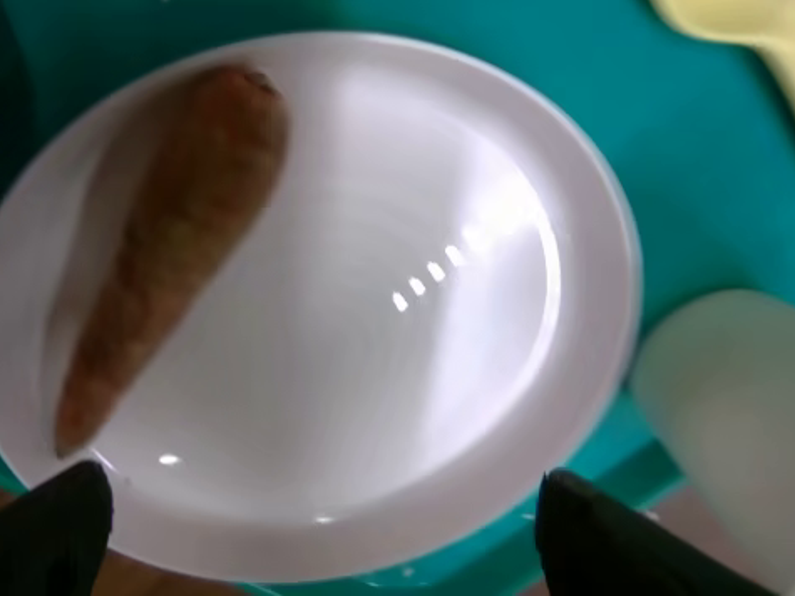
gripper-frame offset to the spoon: 4.3 inches to the right / 2.9 inches up / 3.0 inches forward
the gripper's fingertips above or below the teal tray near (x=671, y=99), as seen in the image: Below
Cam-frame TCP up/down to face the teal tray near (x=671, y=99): Up
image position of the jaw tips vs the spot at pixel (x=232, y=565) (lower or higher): Higher
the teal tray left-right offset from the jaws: 3.8 inches to the right
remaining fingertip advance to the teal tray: 3.5 inches
